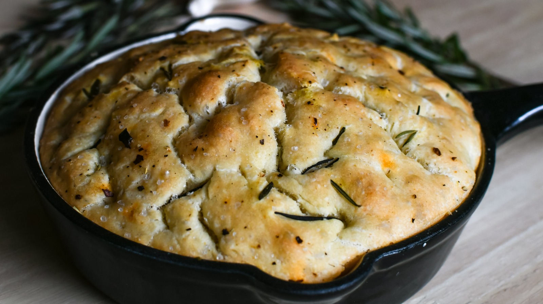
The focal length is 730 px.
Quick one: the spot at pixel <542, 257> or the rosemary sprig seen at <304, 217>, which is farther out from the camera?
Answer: The spot at pixel <542, 257>
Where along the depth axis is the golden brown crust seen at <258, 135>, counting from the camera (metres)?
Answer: 0.368 metres
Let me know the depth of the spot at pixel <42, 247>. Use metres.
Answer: 0.419 metres
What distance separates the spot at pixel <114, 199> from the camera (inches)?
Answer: 14.4 inches
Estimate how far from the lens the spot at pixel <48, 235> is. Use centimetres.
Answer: 42.6 centimetres
